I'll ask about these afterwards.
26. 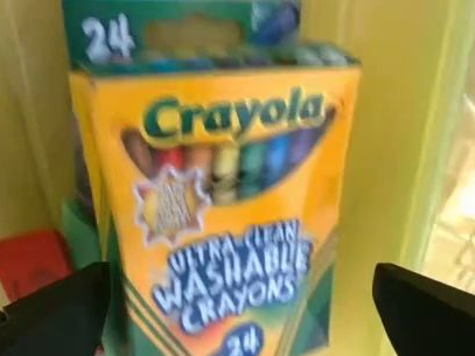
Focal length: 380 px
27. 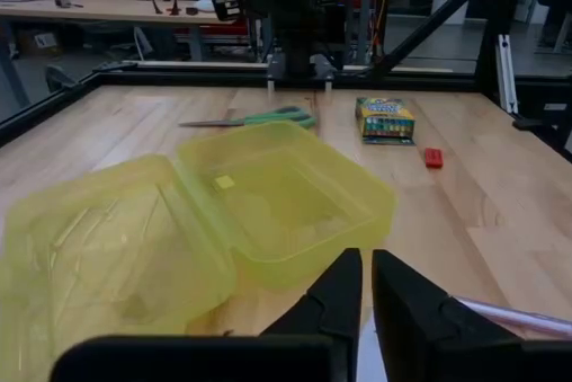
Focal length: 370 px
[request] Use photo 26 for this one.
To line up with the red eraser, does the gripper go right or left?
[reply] Left.
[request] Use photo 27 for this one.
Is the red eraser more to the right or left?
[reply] Right.
